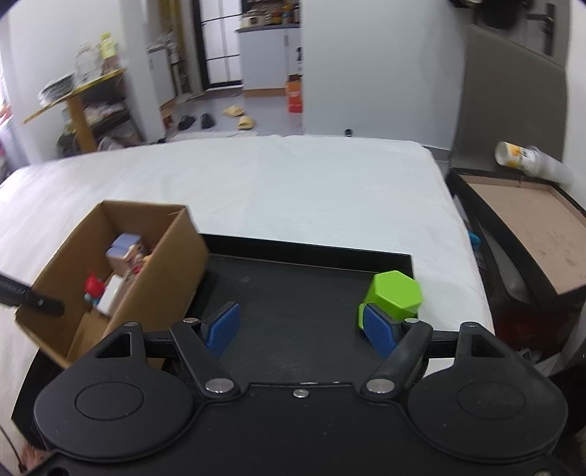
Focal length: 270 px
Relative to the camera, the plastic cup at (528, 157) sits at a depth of 48.7 centimetres.
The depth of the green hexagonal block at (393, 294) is 24.1 centimetres.
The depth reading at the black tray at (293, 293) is 30.9 centimetres.
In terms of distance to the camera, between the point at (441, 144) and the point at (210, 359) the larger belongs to the point at (441, 144).
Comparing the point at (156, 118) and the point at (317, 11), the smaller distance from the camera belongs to the point at (317, 11).
